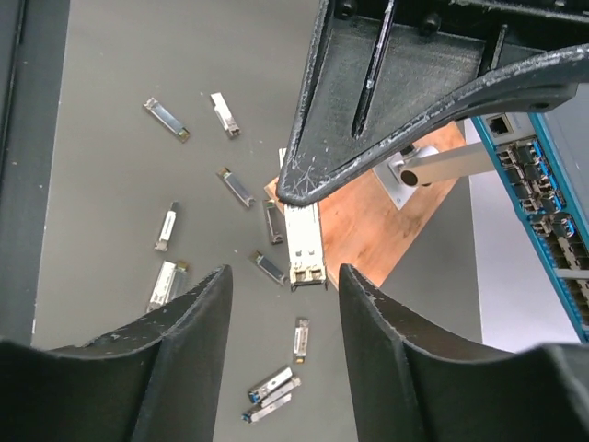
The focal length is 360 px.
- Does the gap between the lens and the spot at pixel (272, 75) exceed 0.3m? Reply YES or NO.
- YES.
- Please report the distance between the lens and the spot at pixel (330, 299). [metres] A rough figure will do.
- It's about 0.50m away.
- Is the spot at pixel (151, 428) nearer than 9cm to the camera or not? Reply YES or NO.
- YES.
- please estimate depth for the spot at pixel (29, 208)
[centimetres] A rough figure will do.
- Approximately 33cm.
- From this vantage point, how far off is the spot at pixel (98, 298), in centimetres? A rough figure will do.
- The depth is 35cm.
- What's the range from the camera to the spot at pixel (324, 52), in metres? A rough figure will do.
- Its depth is about 0.14m.
